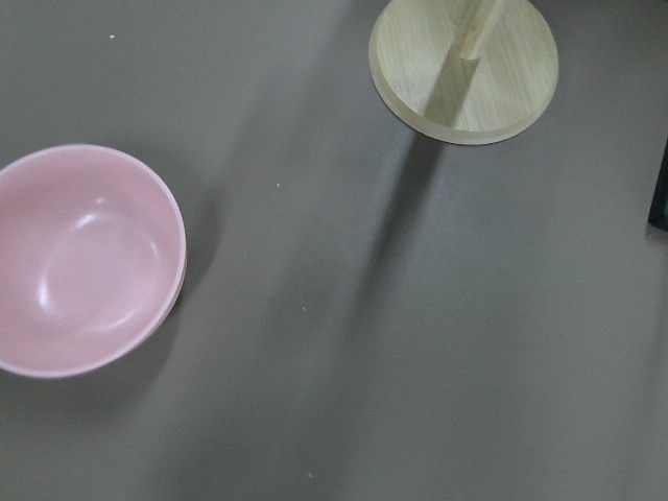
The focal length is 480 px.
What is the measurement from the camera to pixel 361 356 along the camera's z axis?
32.2cm

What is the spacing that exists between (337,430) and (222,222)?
161 millimetres

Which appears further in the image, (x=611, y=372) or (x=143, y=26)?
(x=143, y=26)

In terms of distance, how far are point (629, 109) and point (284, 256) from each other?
0.976 ft

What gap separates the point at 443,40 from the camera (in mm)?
378

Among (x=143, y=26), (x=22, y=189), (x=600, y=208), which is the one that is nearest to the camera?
(x=22, y=189)

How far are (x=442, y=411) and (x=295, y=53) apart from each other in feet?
0.946

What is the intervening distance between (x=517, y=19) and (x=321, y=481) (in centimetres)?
37.4

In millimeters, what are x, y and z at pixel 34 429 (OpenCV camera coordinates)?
(-189, 113, 302)

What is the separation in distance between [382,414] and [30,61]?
1.219 ft

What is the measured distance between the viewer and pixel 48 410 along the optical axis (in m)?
0.305

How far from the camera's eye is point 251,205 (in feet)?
1.141

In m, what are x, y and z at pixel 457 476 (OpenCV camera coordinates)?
(0.077, 0.144, 0.304)

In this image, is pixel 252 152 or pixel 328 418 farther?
pixel 252 152

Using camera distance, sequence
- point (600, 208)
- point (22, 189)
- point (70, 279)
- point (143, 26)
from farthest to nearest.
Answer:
point (143, 26) > point (600, 208) > point (70, 279) > point (22, 189)

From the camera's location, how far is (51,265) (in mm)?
320

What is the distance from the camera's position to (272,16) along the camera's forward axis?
1.286 ft

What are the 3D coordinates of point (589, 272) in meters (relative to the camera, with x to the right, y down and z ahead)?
(0.181, 0.017, 0.344)

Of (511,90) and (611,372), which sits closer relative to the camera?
(611,372)

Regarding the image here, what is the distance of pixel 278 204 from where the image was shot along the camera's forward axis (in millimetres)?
349

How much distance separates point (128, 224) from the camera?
332 millimetres

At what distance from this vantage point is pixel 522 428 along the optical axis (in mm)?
314

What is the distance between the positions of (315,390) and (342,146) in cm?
17.7
